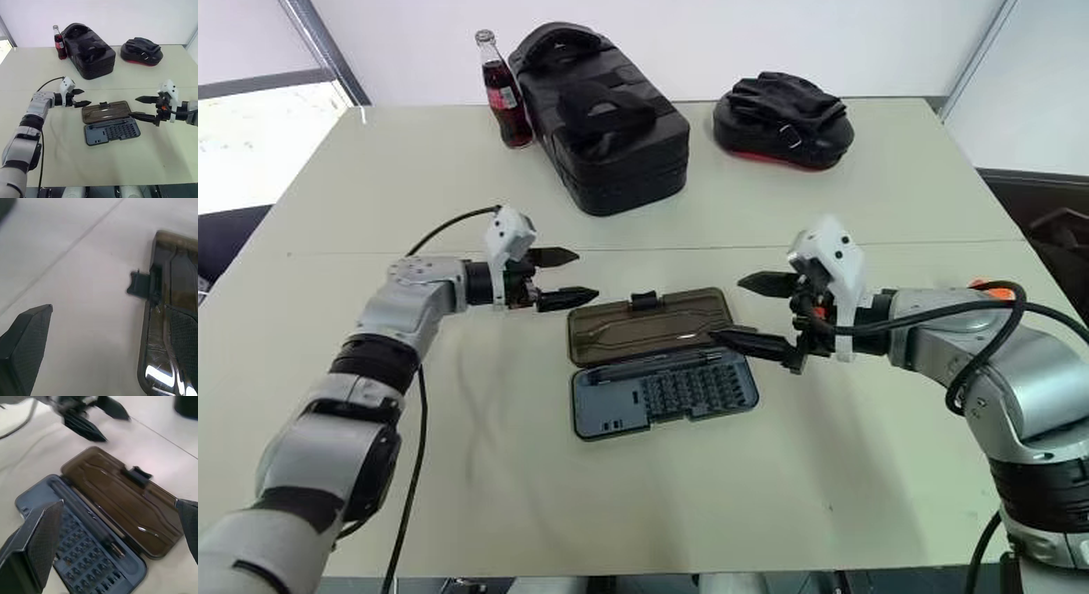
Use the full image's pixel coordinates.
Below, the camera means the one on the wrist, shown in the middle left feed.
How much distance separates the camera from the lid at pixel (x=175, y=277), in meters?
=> around 0.180 m
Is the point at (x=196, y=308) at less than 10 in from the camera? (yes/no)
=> yes
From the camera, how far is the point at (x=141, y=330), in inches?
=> around 5.3 in
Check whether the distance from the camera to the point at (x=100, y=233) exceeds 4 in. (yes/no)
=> yes
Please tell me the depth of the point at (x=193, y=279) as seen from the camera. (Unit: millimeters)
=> around 182 mm
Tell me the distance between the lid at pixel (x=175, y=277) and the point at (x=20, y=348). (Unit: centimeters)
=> around 17.1 cm
